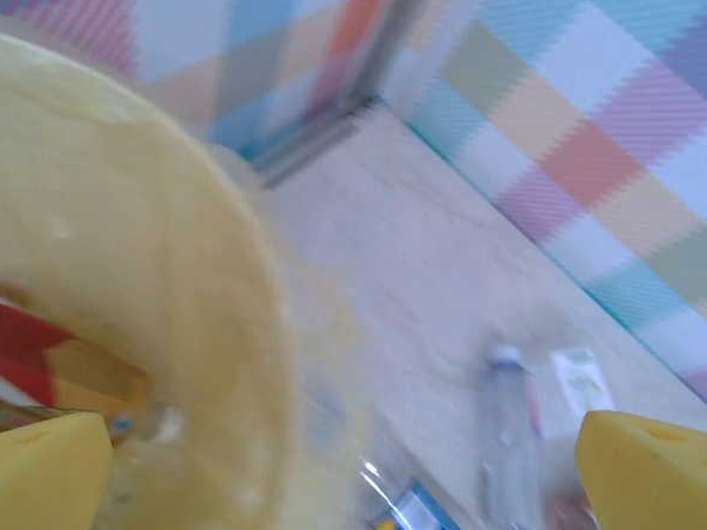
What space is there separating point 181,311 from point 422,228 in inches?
15.43

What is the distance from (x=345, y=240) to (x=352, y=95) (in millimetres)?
261

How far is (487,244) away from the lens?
2.045 ft

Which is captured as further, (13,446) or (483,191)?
(483,191)

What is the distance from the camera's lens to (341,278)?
52.1cm

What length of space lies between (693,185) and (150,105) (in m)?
0.559

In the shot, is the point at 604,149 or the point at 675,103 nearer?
the point at 675,103

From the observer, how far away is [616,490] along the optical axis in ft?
0.273

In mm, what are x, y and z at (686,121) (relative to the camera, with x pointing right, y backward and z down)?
(339, -481, -146)

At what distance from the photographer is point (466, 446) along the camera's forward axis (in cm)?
48.7

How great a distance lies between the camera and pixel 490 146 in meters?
0.632

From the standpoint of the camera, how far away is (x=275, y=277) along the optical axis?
0.537 ft

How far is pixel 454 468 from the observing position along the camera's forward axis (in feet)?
1.547

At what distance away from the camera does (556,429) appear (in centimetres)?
49.4

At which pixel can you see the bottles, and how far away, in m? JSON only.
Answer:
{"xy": [509, 430], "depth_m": 0.460}

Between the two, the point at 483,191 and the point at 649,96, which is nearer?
the point at 649,96

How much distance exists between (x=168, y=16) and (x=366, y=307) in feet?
1.083

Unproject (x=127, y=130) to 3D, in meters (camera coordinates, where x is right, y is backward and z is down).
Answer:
(-0.092, -0.186, -0.055)
